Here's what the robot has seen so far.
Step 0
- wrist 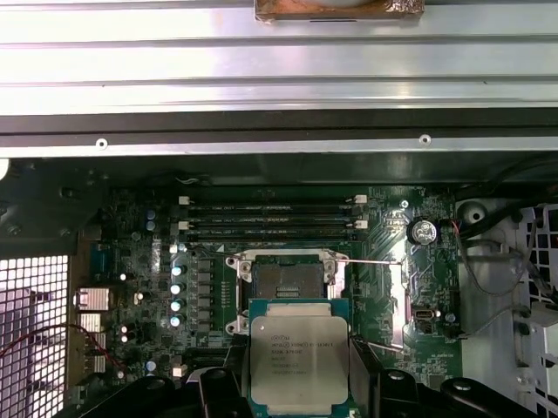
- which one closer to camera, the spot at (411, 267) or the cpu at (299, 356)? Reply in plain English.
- When the spot at (411, 267) and the cpu at (299, 356) are compared by distance to the camera, the closer is the cpu at (299, 356).
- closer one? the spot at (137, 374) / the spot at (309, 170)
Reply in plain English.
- From the camera's viewpoint, the closer of the spot at (137, 374) and the spot at (309, 170) is the spot at (309, 170).
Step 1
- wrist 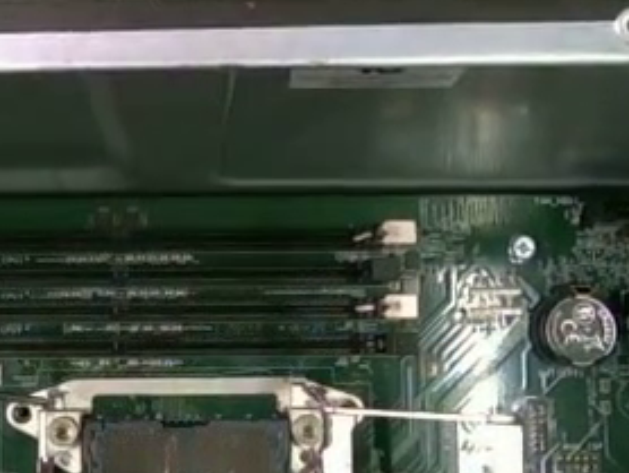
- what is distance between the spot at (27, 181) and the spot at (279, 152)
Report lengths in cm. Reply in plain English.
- The real-world distance between the spot at (27, 181) and the spot at (279, 152) is approximately 7.3 centimetres.
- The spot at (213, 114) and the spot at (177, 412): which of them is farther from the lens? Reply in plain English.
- Of the spot at (213, 114) and the spot at (177, 412), the one sitting further away is the spot at (177, 412).
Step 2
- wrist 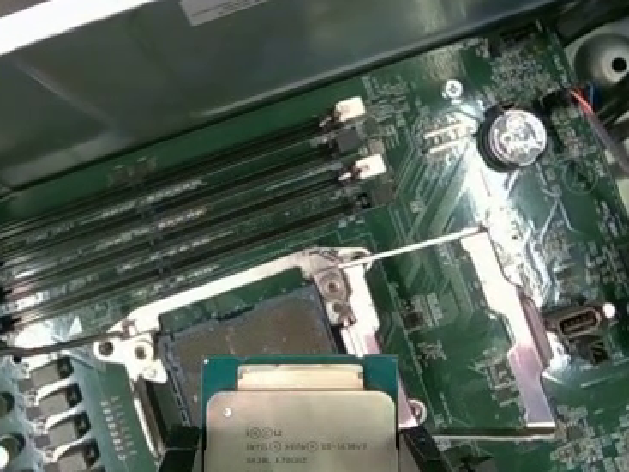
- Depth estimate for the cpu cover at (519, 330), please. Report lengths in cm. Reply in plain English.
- The cpu cover at (519, 330) sits 19.2 centimetres from the camera.
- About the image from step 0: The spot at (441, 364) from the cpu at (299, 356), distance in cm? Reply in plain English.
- From the spot at (441, 364) to the cpu at (299, 356) it is 19.2 centimetres.
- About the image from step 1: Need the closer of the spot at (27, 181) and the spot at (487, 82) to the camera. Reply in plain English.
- Comparing how far the spot at (27, 181) and the spot at (487, 82) are from the camera, the nearer is the spot at (487, 82).
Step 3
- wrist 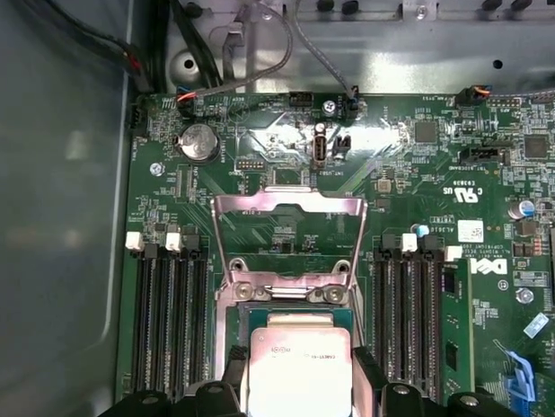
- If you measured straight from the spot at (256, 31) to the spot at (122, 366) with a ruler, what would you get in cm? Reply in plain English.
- The estimated distance from the spot at (122, 366) to the spot at (256, 31) is 20.7 centimetres.
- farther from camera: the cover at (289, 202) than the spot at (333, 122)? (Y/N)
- N
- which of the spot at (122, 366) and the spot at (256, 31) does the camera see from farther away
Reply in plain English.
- Of the two, the spot at (122, 366) and the spot at (256, 31), the farther is the spot at (256, 31).
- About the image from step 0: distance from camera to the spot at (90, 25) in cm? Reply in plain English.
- The estimated depth of the spot at (90, 25) from the camera is 32.5 centimetres.
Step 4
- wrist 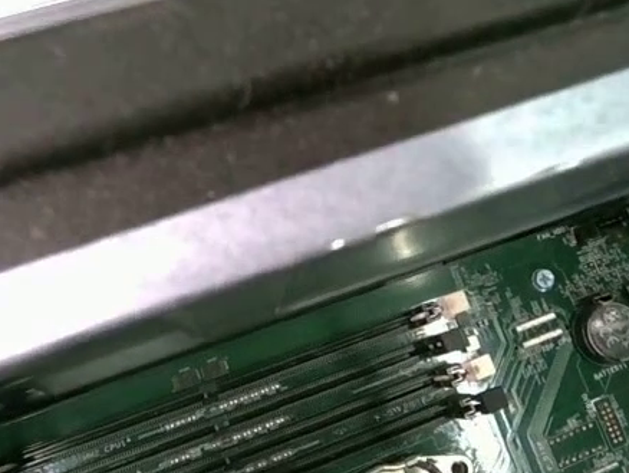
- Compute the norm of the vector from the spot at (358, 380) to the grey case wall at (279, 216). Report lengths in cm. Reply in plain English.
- The vector from the spot at (358, 380) to the grey case wall at (279, 216) has a length of 15.0 centimetres.
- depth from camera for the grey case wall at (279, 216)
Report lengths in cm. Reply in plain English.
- In this image, the depth of the grey case wall at (279, 216) is roughly 3.5 centimetres.
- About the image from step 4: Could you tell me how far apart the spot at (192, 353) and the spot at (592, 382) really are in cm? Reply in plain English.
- The straight-line distance between the spot at (192, 353) and the spot at (592, 382) is 13.3 centimetres.
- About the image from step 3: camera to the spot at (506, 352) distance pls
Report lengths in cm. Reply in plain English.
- The z-distance from the camera to the spot at (506, 352) is 17.6 centimetres.
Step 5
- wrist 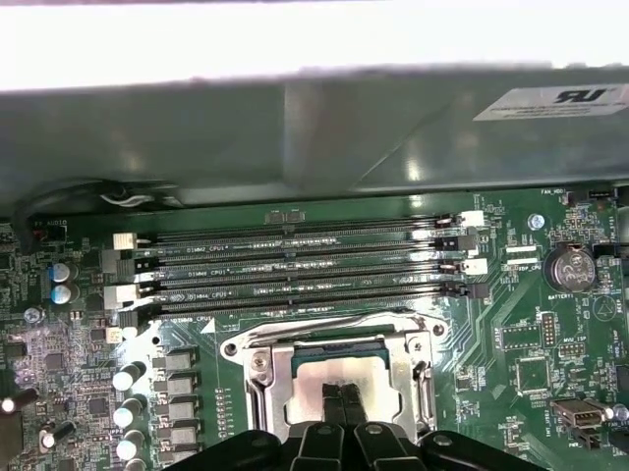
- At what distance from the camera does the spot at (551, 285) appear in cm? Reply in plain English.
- From where the picture was taken, the spot at (551, 285) is about 18.3 centimetres away.
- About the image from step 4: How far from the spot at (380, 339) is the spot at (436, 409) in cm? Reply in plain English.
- A string stretched from the spot at (436, 409) to the spot at (380, 339) would measure 2.8 centimetres.
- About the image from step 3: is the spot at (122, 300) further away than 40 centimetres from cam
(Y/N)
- N
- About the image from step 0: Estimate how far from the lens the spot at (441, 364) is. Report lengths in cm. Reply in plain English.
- The z-distance from the camera to the spot at (441, 364) is 28.1 centimetres.
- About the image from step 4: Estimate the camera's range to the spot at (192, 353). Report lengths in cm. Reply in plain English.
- The spot at (192, 353) lies at roughly 17.5 centimetres from the camera.
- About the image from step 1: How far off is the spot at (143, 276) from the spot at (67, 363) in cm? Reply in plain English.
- In the real scene, the spot at (67, 363) and the spot at (143, 276) are separated by 3.4 centimetres, point to point.
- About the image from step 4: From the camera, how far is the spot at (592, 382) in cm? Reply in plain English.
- From the lens, the spot at (592, 382) is about 18.8 centimetres away.
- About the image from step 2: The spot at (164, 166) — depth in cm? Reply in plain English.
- From the lens, the spot at (164, 166) is about 23.9 centimetres away.
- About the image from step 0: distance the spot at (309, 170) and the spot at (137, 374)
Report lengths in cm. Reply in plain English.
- The vector from the spot at (309, 170) to the spot at (137, 374) has a length of 21.6 centimetres.
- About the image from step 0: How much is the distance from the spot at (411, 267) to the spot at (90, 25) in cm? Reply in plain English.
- The spot at (411, 267) and the spot at (90, 25) sit about 36.9 centimetres from each other.
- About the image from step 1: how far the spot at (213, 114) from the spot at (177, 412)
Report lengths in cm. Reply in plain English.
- The distance from the spot at (213, 114) to the spot at (177, 412) is 10.3 centimetres.
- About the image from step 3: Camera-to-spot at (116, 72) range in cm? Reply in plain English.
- The range from the camera to the spot at (116, 72) is 18.8 centimetres.
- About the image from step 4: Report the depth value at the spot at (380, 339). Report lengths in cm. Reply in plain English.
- The z-distance from the camera to the spot at (380, 339) is 18.1 centimetres.
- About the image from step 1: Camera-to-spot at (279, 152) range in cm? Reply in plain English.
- Relative to the camera, the spot at (279, 152) sits at a depth of 22.6 centimetres.
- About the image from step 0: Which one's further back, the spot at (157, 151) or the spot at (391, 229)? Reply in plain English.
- Of the spot at (157, 151) and the spot at (391, 229), the more distant from the viewpoint is the spot at (391, 229).
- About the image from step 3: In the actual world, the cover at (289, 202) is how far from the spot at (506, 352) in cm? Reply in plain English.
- Measured point to point, the cover at (289, 202) and the spot at (506, 352) are 13.9 centimetres apart.
